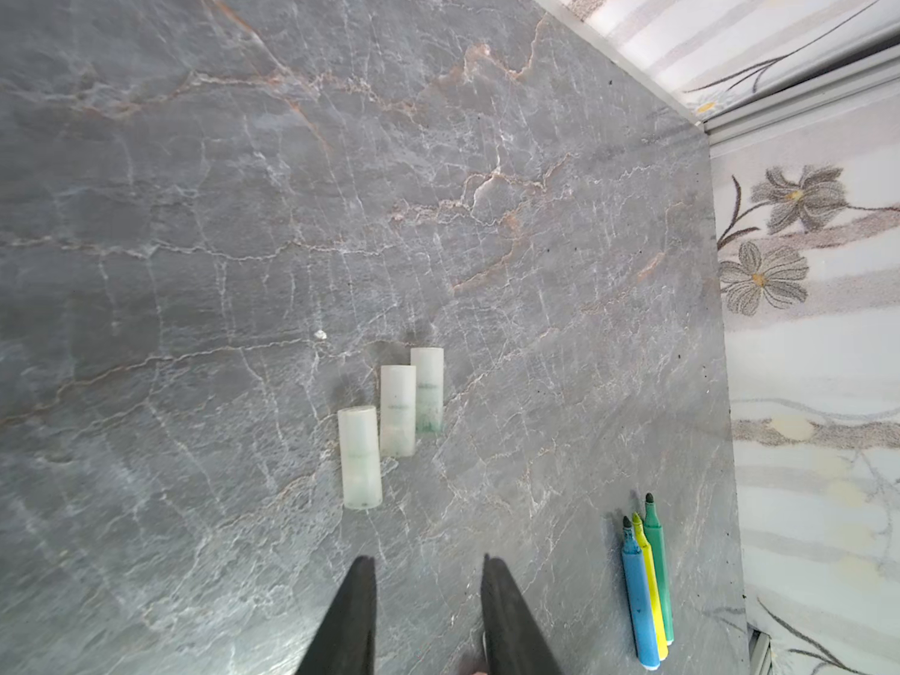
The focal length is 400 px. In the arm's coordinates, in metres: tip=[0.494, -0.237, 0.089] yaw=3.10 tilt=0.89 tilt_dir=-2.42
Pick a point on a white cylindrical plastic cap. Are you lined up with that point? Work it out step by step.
White cylindrical plastic cap: pixel (356, 419)
Where the gripper would land, going straight down: (428, 578)
Error right in the picture ≈ 0.019 m (measured in the arm's xy plane; from this camera angle, the point appears left of the landing spot)
Error up in the picture ≈ 0.030 m
Picture right, in the arm's axes = (cos(yaw), sin(yaw)) = (cos(3.10), sin(3.10)) = (-0.999, 0.042)
Picture up, in the arm's axes = (-sin(yaw), cos(yaw)) = (-0.042, -0.999)
Move = error right × picture right + error up × picture up = 0.019 × (-0.999, 0.042) + 0.030 × (-0.042, -0.999) = (-0.020, -0.029) m
New position = tip + move = (0.494, -0.237) + (-0.020, -0.029) = (0.474, -0.266) m
Distance to move = √((-0.020)² + (-0.029)²) = 0.035 m
Lined up (within 0.02 m)? 0.035 ≥ 0.02, so no
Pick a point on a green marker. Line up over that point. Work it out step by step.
Green marker: pixel (654, 530)
Where the gripper would land, going straight down: (428, 578)
Error right in the picture ≈ 0.309 m
Error up in the picture ≈ -0.070 m (measured in the arm's xy plane; from this camera angle, the point appears above the landing spot)
Picture right, in the arm's axes = (cos(yaw), sin(yaw)) = (cos(3.10), sin(3.10)) = (-0.999, 0.042)
Picture up, in the arm's axes = (-sin(yaw), cos(yaw)) = (-0.042, -0.999)
Move = error right × picture right + error up × picture up = 0.309 × (-0.999, 0.042) + (-0.070) × (-0.042, -0.999) = (-0.306, 0.083) m
New position = tip + move = (0.494, -0.237) + (-0.306, 0.083) = (0.188, -0.154) m
Distance to move = √((-0.306)² + 0.083²) = 0.317 m
Already lined up (within 0.02 m)? 0.317 ≥ 0.02, so no
